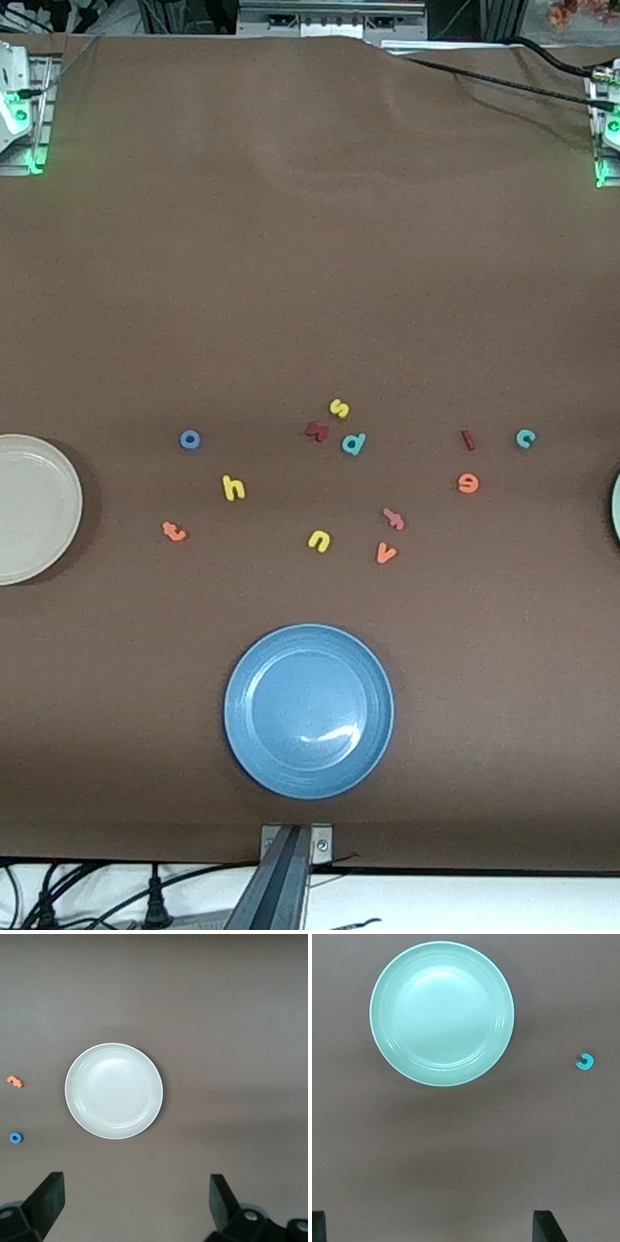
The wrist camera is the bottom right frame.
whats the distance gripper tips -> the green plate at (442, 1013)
I estimate 386 millimetres.
